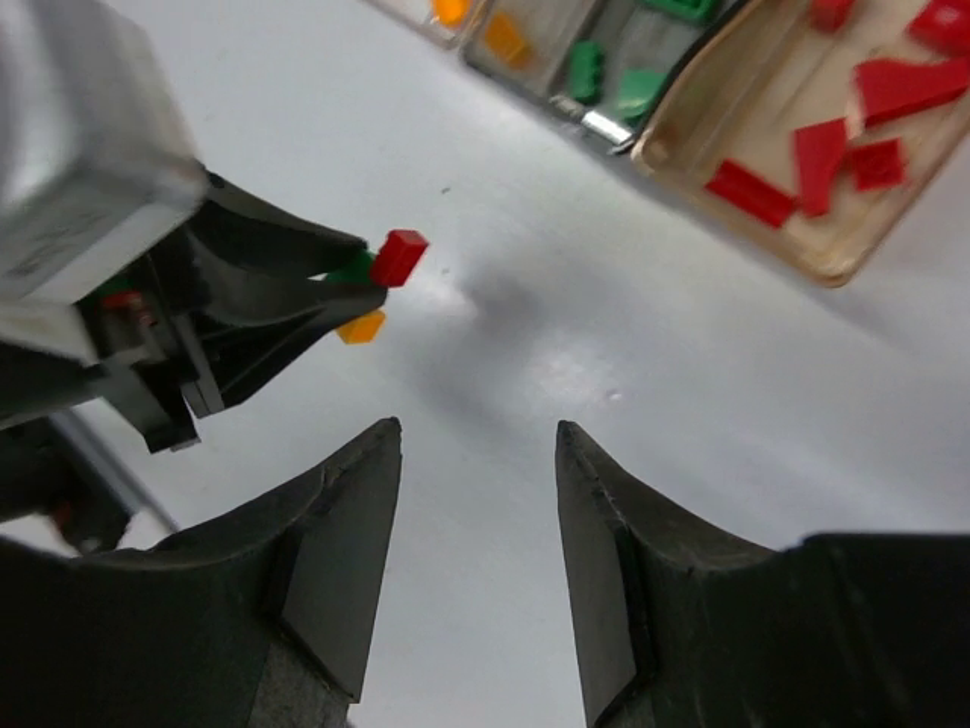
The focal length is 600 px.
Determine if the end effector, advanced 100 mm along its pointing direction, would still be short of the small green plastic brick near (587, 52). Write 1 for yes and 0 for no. 1
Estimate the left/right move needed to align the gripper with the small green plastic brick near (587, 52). Should be 43 mm right.
